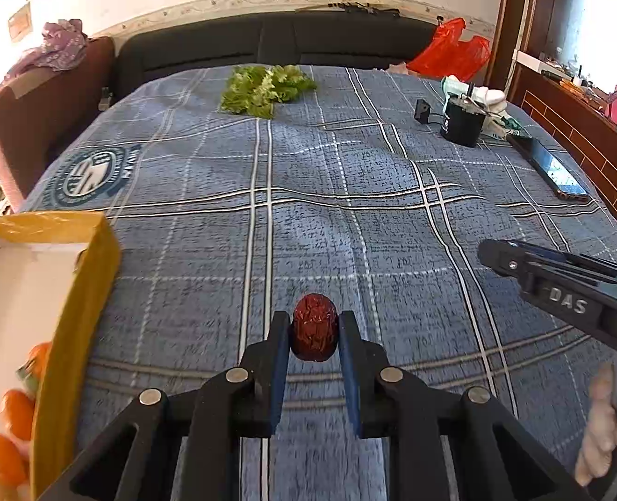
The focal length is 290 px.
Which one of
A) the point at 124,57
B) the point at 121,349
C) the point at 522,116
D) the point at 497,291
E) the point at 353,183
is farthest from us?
the point at 124,57

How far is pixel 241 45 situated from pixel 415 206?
134.5 centimetres

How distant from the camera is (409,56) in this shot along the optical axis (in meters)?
1.144

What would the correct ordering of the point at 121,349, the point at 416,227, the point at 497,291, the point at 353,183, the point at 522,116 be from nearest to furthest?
the point at 121,349, the point at 497,291, the point at 416,227, the point at 353,183, the point at 522,116

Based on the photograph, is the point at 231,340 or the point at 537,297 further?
the point at 231,340

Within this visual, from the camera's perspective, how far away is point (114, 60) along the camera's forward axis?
1108 millimetres

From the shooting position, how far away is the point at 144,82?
1.129 m

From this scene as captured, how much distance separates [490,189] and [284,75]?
0.343 m

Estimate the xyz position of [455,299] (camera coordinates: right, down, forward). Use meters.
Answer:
(0.104, 0.036, 0.184)

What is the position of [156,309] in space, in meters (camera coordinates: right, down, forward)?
(-0.105, 0.041, 0.176)

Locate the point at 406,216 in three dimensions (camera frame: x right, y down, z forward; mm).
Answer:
(85, -29, 238)

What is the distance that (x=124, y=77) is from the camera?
109.2 cm

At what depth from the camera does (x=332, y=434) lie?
0.130m

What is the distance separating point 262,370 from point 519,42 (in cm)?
173.2

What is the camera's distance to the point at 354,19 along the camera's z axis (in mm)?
1049

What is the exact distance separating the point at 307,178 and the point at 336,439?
21.7cm

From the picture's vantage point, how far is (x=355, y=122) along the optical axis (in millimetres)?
339

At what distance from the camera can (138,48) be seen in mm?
1036

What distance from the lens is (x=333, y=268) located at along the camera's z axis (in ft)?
0.658

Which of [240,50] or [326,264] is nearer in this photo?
[326,264]

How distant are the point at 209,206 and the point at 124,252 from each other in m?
0.086

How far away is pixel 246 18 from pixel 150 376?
1.520 meters

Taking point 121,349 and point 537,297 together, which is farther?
point 121,349
